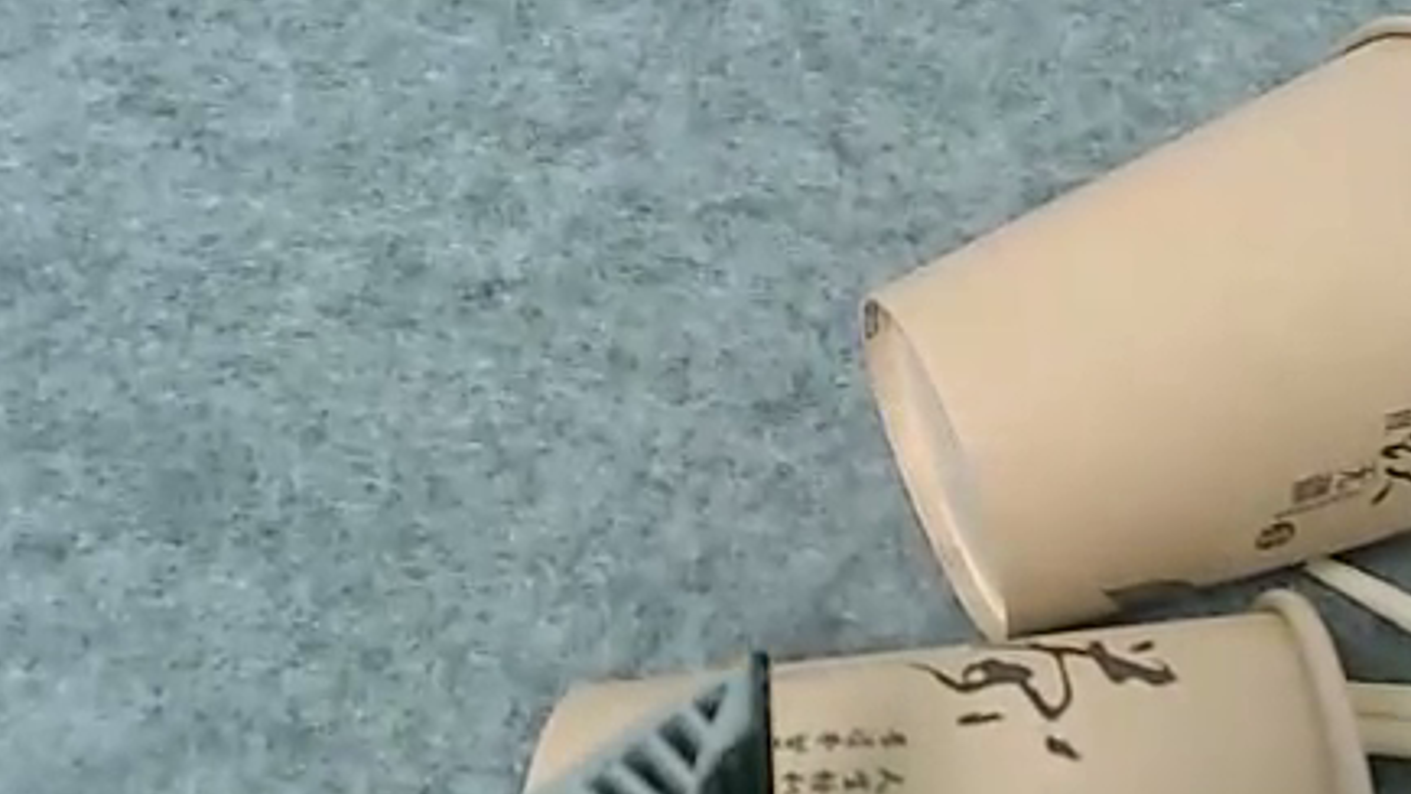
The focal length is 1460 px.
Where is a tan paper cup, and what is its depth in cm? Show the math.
Location: (1331, 323)
Edge pixels: (1155, 155), (1350, 545)
Size in the image = √((1350 - 1155)² + (545 - 155)²) = 436 px
Actual size ≈ 5.7 cm
Depth = focal length · actual size / size in the image = 1460 · 5.7 / 436 = 19.1 cm
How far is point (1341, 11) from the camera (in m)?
0.282
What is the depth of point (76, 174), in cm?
23.7
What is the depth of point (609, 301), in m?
0.235
